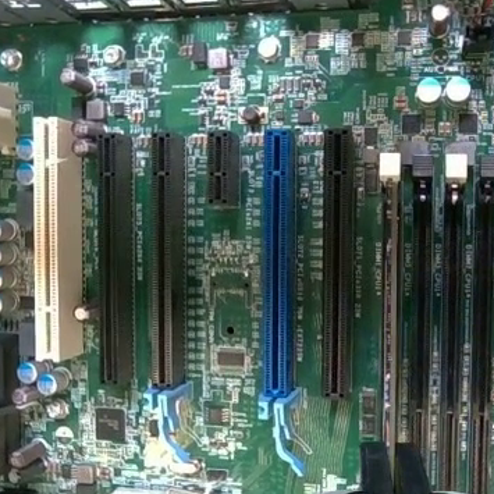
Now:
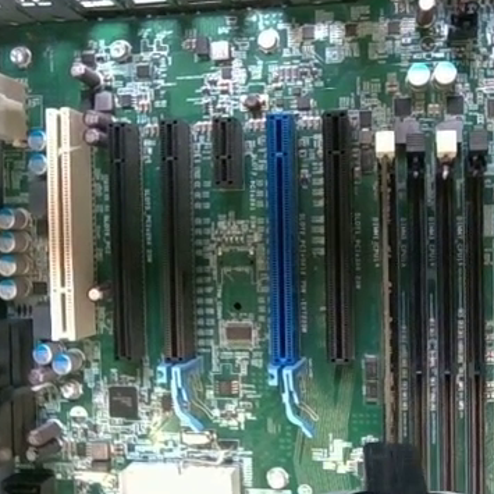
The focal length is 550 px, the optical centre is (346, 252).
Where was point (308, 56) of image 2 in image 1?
[311, 66]
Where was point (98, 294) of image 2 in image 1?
[84, 313]
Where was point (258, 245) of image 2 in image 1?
[253, 267]
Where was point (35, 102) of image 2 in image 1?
[25, 108]
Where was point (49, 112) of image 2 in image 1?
[36, 120]
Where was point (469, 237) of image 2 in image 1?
[478, 267]
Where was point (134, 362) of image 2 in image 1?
[121, 385]
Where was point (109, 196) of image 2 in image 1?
[98, 211]
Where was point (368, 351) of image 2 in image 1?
[366, 384]
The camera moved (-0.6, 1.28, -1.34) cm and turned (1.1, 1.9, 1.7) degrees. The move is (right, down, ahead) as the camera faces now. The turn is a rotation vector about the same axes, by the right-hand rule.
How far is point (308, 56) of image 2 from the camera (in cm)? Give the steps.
In image 1: (311, 66)
Lens distortion: small
Corrected for the turn = (311, 66) rotated by (-1.1, -1.9, -1.7) degrees = (288, 79)
Disparity in y = 79 − 56 = 23 px
Pixels from centre = 79 − 252 = -173 px
Depth = (focal length × move down − pixels from centre × move ahead) ÷ disparity = (550 × 1.28 − (-173) × (-1.34)) ÷ 23 = (704 − 231.82) ÷ 23 = 472.18 ÷ 23 = 20.5 cm
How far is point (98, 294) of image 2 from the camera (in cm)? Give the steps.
In image 1: (84, 313)
Lens distortion: small
Corrected for the turn = (84, 313) rotated by (-1.1, -1.9, -1.7) degrees = (63, 333)
Disparity in y = 333 − 294 = 39 px
Pixels from centre = 333 − 252 = 81 px
Depth = (focal length × move down − pixels from centre × move ahead) ÷ disparity = (550 × 1.28 − 81 × (-1.34)) ÷ 39 = (704 − (-108.54)) ÷ 39 = 812.54 ÷ 39 = 20.8 cm
